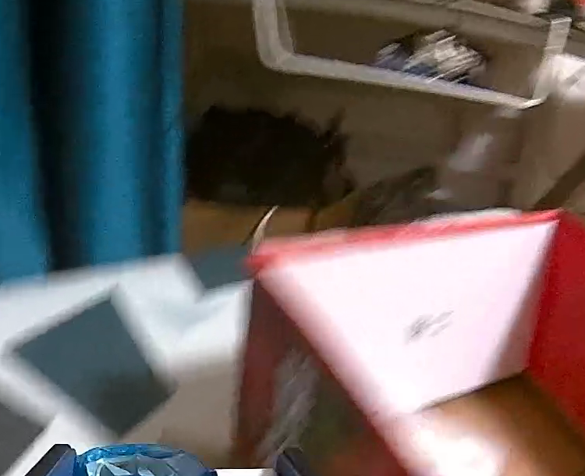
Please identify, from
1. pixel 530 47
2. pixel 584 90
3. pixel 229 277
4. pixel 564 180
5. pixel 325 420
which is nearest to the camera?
pixel 325 420

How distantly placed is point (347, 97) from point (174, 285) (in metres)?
0.81

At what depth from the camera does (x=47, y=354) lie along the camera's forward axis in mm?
364

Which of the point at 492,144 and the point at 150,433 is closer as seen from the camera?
the point at 150,433

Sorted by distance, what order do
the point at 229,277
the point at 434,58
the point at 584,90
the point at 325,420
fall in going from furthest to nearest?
the point at 584,90 > the point at 434,58 > the point at 229,277 > the point at 325,420

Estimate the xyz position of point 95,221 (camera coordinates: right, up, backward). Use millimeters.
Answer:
(-172, 17, -495)

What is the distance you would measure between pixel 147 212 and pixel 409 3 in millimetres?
370

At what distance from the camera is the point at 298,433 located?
8.97 inches

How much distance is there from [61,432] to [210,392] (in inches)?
3.78

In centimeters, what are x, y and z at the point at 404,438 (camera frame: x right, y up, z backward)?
(3.5, -5.8, -16.6)

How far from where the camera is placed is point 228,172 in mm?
945

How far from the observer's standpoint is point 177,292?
455 mm

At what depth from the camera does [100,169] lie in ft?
1.57

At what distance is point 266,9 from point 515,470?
1.678ft

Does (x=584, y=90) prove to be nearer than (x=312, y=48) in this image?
No

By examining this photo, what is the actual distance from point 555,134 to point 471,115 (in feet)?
0.63

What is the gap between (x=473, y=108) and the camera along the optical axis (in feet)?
3.87

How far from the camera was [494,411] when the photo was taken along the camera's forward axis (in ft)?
1.16

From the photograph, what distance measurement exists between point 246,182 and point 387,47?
1.111 feet

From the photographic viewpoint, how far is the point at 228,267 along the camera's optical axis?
500 millimetres

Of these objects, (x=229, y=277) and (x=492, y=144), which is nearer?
(x=229, y=277)

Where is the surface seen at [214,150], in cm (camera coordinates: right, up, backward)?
(-12.7, 14.9, -97.7)

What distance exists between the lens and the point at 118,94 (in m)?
0.46
